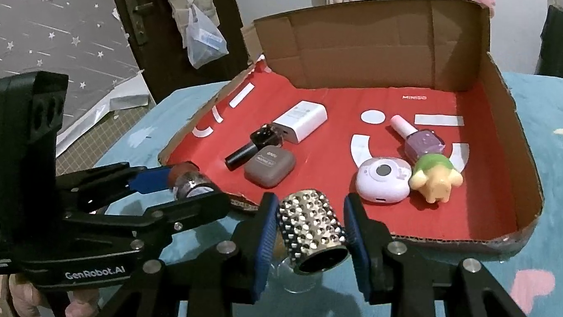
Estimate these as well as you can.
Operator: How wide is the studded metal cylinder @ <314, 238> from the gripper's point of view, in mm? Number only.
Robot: 23
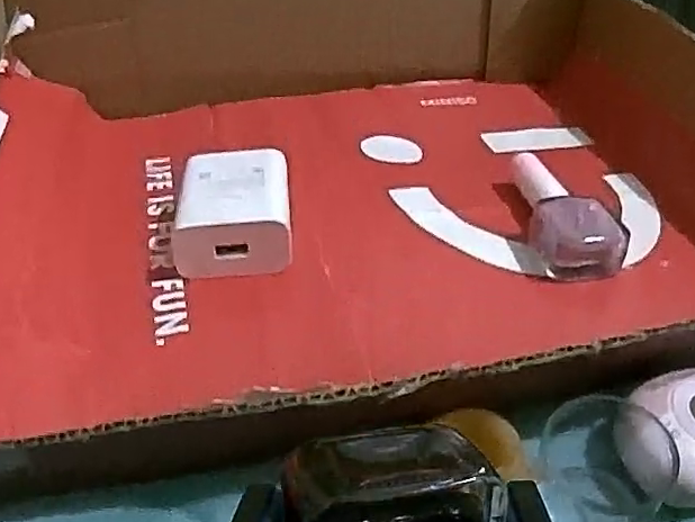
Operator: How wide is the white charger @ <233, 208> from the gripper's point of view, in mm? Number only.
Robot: 44
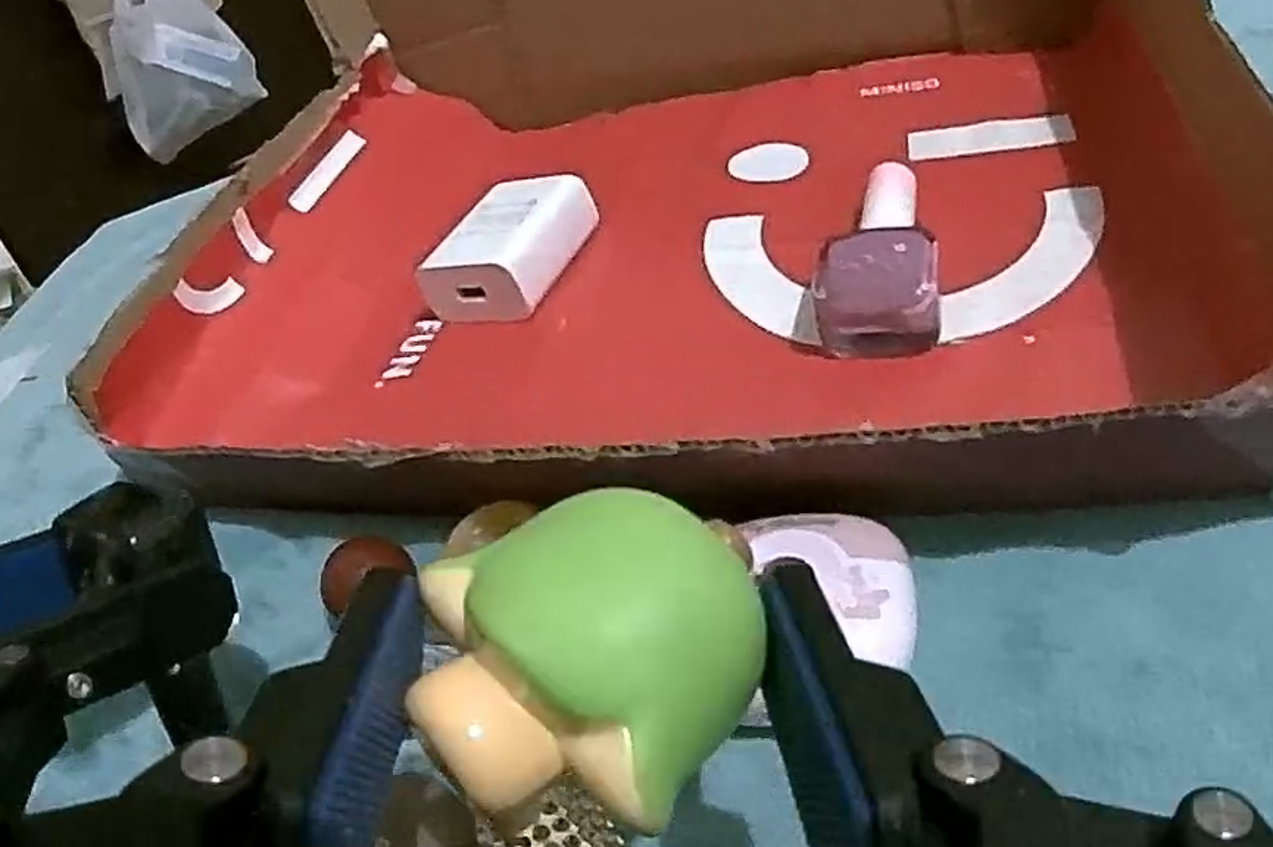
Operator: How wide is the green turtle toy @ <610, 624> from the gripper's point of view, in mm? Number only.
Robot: 37
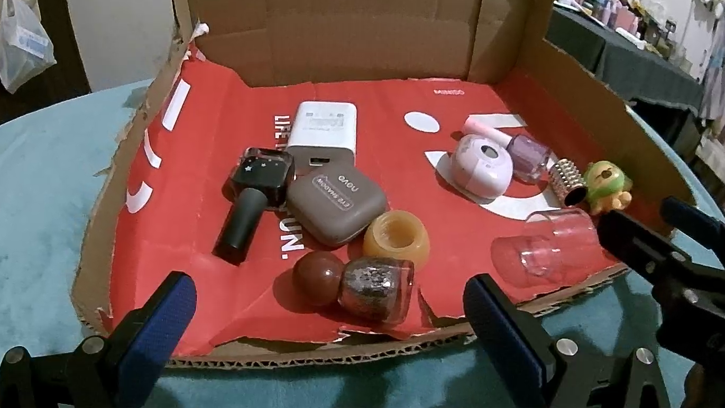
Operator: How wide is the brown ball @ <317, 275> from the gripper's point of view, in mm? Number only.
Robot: 21
